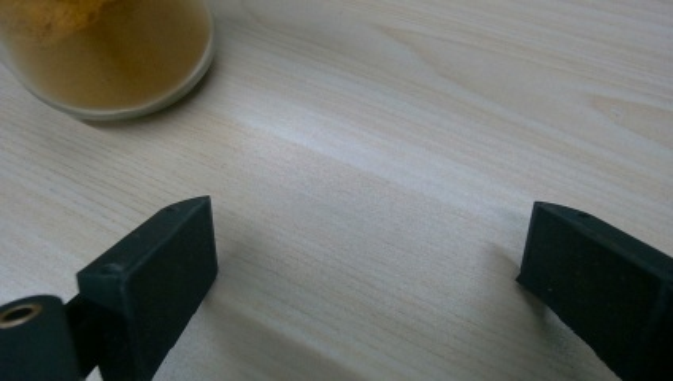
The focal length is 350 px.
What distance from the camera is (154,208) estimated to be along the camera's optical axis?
0.480 ft

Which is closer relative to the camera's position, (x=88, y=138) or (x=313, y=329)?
(x=313, y=329)

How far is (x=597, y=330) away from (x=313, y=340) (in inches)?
3.31

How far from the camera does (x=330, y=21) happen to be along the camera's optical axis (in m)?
0.202

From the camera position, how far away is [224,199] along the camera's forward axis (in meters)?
0.148

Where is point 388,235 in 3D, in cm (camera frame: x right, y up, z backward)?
(2.1, -1.8, -14.0)

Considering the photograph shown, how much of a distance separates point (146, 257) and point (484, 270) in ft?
0.385

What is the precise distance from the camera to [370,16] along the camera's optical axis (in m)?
0.203

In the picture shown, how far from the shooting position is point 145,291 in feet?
0.211

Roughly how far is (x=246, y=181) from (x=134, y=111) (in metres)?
0.060

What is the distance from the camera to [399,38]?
19.4cm

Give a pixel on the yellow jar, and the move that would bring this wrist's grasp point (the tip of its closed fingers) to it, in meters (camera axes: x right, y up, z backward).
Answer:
(102, 54), offset (-0.098, 0.058, -0.018)

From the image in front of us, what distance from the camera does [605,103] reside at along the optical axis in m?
0.171

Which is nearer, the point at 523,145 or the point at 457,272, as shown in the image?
the point at 457,272

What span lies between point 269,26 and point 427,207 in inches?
5.52

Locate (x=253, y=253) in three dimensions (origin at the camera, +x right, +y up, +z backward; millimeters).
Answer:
(-33, -25, -137)

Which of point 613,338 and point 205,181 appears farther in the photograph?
point 205,181

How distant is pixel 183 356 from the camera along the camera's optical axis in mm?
108
